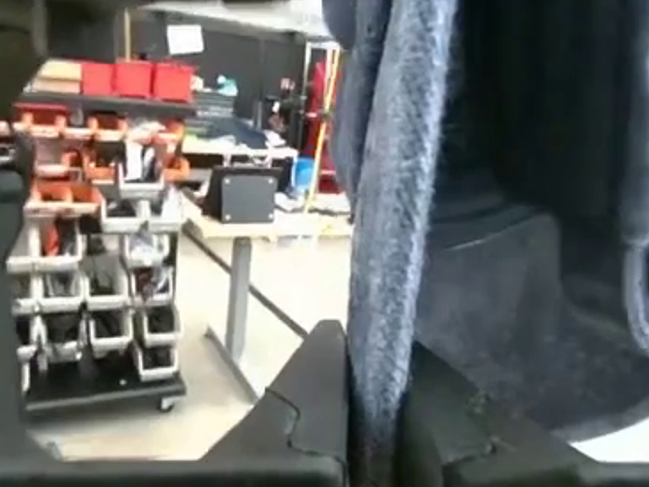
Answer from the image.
the spot at pixel [162, 438]/the spot at pixel [185, 354] farther from lens	The spot at pixel [185, 354]
the spot at pixel [22, 57] depth value	0.32 m
the spot at pixel [267, 73] minus the spot at pixel [56, 48] depth	4.72 m
the spot at pixel [269, 43] camera range	4.92 m
